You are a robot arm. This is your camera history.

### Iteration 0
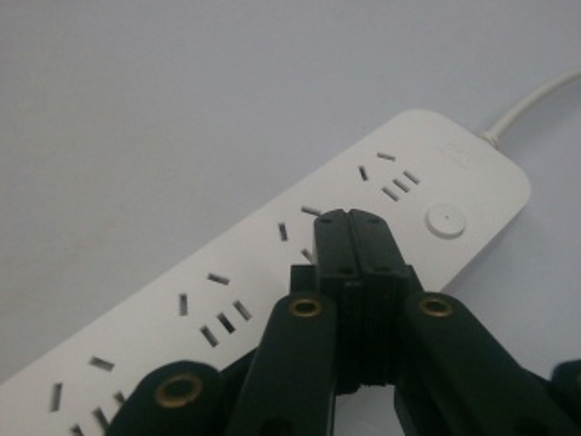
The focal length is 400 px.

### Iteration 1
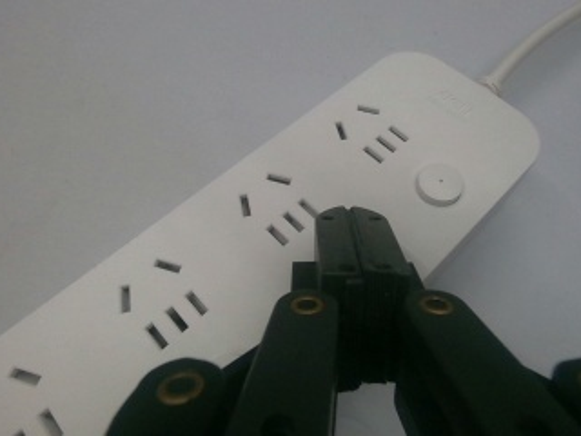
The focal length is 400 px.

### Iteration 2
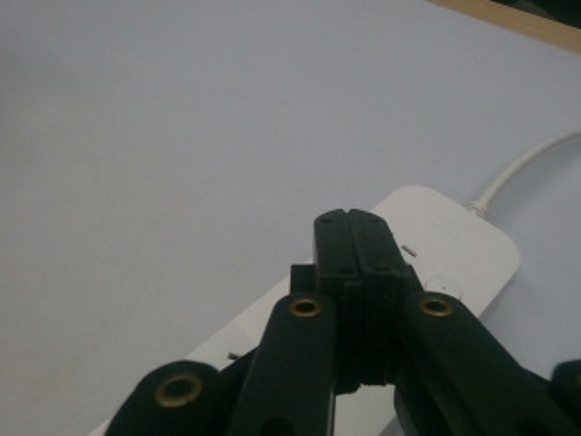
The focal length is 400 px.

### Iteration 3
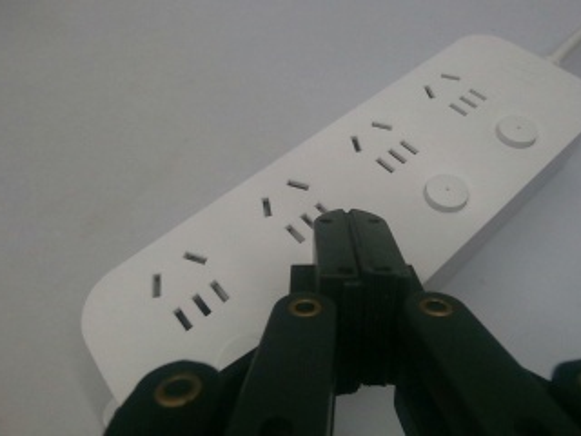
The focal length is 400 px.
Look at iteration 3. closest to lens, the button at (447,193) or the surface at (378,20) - The button at (447,193).
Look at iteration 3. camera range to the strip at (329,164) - 141 mm.
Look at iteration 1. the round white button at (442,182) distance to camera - 121 mm.
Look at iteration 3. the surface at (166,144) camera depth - 190 mm.
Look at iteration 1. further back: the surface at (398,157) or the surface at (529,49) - The surface at (529,49).
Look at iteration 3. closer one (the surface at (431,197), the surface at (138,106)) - The surface at (431,197).
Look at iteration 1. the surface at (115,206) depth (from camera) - 157 mm.
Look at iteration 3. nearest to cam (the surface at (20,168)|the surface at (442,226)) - The surface at (442,226).
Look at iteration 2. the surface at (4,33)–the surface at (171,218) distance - 328 mm.
